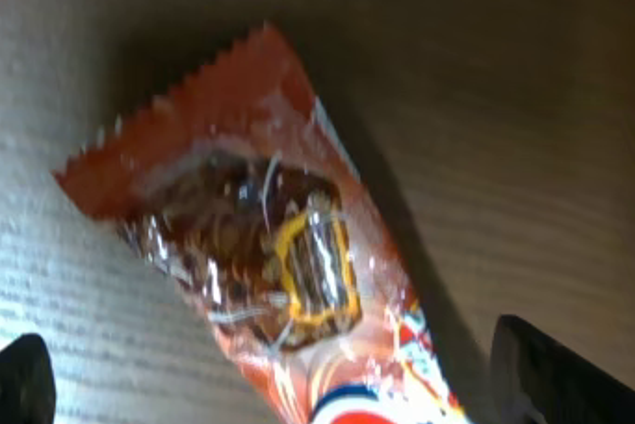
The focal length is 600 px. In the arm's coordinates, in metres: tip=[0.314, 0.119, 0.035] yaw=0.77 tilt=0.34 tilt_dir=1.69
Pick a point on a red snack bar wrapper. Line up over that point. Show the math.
Red snack bar wrapper: pixel (220, 181)
Spot straight below the gripper: (228, 309)
Gap right in the picture ≈ -0.002 m
Gap up in the picture ≈ 0.027 m
Picture right, in the arm's axes = (cos(yaw), sin(yaw)) = (cos(0.77), sin(0.77)) = (0.718, 0.696)
Picture up, in the arm's axes = (-sin(yaw), cos(yaw)) = (-0.696, 0.718)
Move = gap right × picture right + gap up × picture up = -0.002 × (0.718, 0.696) + 0.027 × (-0.696, 0.718) = (-0.020, 0.018) m
Target = tip + move = (0.314, 0.119) + (-0.020, 0.018) = (0.294, 0.137) m
Length of the move = √((-0.020)² + 0.018²) = 0.027 m
Lined up already (within 0.02 m)? 0.027 ≥ 0.02, so no
